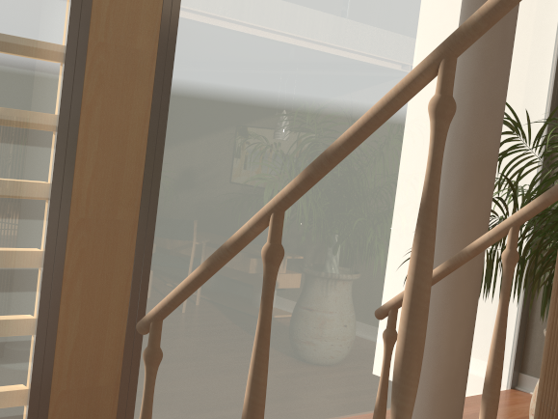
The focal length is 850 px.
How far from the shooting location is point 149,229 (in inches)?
164

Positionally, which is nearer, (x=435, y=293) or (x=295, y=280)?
(x=435, y=293)

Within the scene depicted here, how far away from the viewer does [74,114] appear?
384cm

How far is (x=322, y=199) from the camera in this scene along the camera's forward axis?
4927mm

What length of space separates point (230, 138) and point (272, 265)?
2.62 metres

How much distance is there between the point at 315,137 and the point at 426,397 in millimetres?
2135

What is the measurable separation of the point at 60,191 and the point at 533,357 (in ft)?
13.4

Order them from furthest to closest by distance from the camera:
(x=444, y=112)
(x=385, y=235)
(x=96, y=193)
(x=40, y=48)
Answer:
(x=385, y=235), (x=96, y=193), (x=40, y=48), (x=444, y=112)

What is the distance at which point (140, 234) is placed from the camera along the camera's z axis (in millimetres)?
4144

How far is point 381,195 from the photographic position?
5.25 meters

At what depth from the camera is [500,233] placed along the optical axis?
251 centimetres

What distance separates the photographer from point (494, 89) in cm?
293

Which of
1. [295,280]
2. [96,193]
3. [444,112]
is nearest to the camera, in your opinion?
[444,112]

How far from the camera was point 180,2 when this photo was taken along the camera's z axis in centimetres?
412

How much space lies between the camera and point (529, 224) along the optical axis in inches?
202

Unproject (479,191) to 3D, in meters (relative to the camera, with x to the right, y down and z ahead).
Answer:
(0.70, -0.06, 2.95)

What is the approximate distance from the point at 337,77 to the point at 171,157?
3.93 feet

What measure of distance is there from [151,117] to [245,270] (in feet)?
3.35

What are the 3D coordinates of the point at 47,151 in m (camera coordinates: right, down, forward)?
(-1.01, -0.26, 3.79)

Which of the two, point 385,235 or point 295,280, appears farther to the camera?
point 385,235

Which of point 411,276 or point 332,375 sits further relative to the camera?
point 332,375

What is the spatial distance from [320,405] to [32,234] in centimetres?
218

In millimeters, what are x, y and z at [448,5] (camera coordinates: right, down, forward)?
(1086, -1305, 5432)
